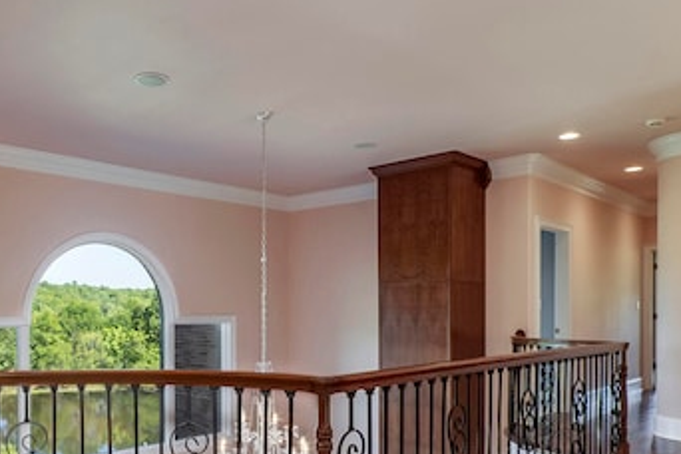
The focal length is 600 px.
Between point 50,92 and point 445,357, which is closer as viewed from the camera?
point 50,92

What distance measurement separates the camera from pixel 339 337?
7.71 m

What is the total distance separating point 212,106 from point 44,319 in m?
2.82

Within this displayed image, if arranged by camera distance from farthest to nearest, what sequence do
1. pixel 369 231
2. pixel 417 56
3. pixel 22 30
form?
pixel 369 231, pixel 417 56, pixel 22 30

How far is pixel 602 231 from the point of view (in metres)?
8.40

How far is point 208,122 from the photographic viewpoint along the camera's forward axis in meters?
4.88

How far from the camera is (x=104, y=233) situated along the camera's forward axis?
19.7 ft

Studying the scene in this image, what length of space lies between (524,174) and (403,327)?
1.96 meters

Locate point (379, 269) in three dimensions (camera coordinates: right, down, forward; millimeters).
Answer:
(388, 488, 6798)

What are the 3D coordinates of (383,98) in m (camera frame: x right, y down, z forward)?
(0.27, -0.89, 4.61)

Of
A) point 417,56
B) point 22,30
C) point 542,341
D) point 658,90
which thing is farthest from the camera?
point 542,341

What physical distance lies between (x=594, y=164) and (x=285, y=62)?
14.7 ft

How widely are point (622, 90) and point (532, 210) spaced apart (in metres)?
2.06

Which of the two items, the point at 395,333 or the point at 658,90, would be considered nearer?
the point at 658,90

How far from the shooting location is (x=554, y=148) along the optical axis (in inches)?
251

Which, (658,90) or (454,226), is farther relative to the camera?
(454,226)

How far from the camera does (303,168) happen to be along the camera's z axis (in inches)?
263

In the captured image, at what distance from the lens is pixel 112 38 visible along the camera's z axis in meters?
3.31

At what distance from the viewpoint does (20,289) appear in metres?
5.22

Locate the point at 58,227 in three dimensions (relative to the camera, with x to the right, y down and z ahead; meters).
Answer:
(-2.77, -0.01, 5.61)

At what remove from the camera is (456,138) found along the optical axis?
5815mm

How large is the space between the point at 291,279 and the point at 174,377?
5763mm

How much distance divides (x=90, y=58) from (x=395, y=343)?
4254mm
